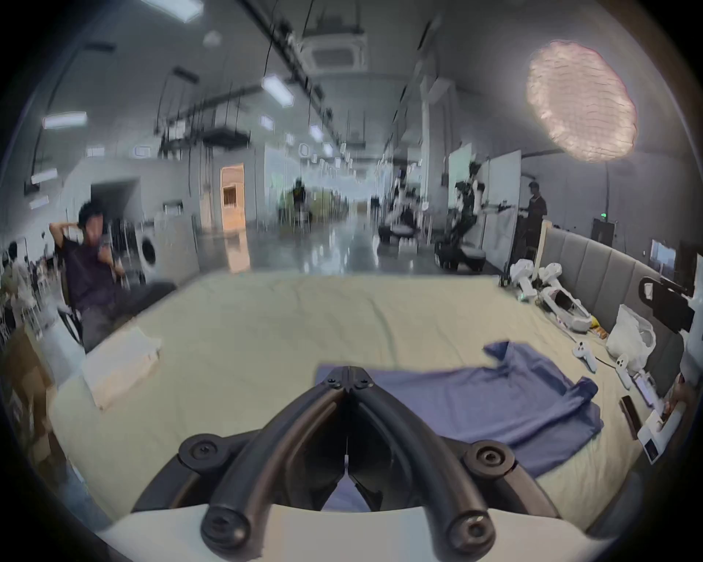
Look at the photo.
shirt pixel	<476, 404>
